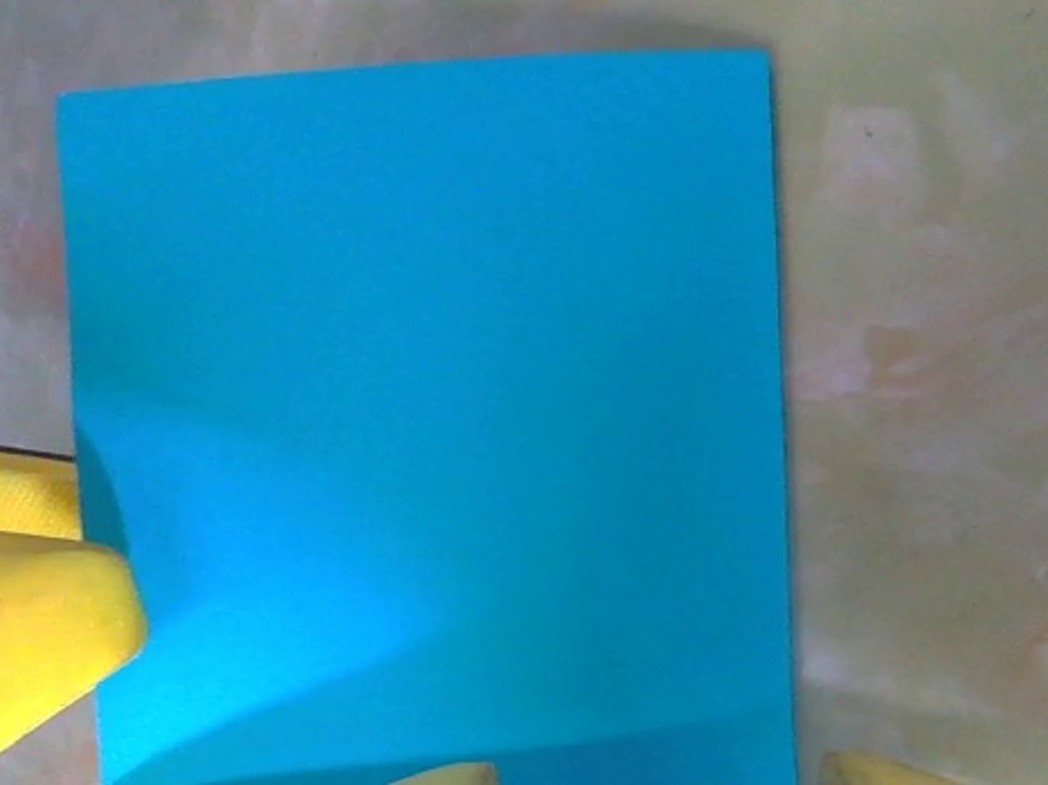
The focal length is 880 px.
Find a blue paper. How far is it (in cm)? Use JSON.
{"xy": [428, 331], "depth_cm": 11.8}
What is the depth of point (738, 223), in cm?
11.7
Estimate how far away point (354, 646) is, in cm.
11.9
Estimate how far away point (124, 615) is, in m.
0.11
